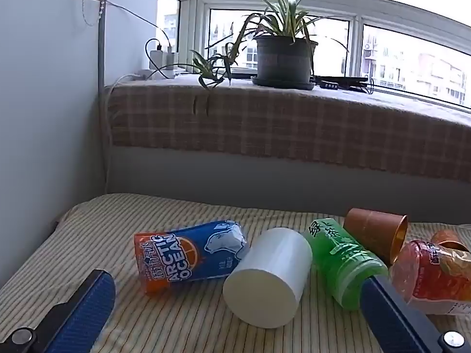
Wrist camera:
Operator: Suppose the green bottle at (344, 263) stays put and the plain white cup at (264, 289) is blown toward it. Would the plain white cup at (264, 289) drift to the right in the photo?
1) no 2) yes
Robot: 2
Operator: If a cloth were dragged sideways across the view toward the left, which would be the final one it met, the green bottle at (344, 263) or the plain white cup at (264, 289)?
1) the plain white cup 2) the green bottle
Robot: 1
